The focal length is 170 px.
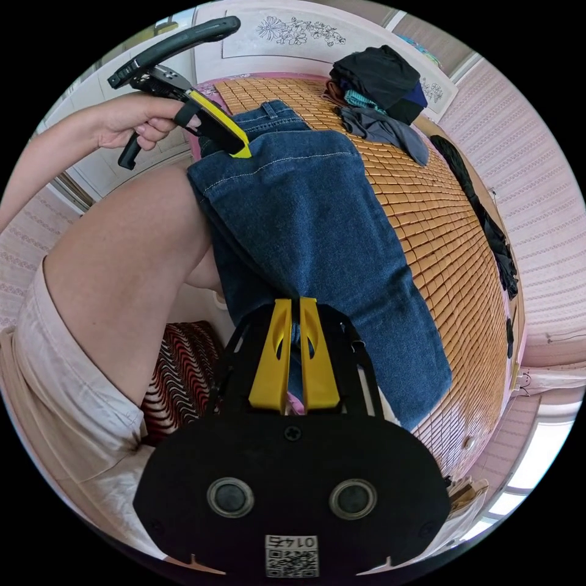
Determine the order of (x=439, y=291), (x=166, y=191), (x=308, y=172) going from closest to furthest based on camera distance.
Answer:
(x=166, y=191) → (x=308, y=172) → (x=439, y=291)

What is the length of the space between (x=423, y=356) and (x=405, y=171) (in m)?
0.52

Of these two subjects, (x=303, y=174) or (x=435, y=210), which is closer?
(x=303, y=174)

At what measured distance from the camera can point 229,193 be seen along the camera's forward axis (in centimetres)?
21.7

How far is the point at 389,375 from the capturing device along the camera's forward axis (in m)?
0.22

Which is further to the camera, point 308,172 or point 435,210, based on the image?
point 435,210

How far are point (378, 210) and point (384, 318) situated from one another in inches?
7.37

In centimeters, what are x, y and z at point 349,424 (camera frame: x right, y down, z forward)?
(1.8, 4.1, 4.5)

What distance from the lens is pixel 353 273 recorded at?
0.777ft

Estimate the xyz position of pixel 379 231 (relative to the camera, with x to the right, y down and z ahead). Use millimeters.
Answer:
(144, -114, 254)

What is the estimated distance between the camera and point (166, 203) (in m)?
0.18

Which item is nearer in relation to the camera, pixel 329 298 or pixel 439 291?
pixel 329 298

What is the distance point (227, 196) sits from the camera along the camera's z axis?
217 mm

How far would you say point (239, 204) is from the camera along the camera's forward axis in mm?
218

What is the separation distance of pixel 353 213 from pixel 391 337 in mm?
203

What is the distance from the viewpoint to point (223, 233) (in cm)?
22.0

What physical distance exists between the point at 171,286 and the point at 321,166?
12.47 inches

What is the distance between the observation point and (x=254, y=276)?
8.91 inches

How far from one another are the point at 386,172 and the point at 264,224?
0.39 metres

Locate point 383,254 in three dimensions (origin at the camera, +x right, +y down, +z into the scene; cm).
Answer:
(14.5, -7.3, 24.9)

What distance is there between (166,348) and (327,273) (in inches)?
14.73

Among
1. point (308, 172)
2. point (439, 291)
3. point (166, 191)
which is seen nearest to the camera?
point (166, 191)

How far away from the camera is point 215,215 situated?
0.723 feet
